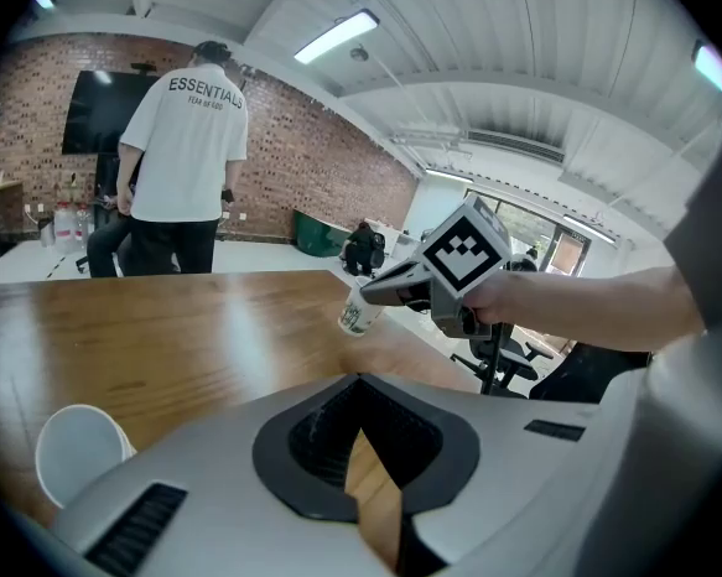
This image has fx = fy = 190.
Does this frame include the held cup?
=> yes
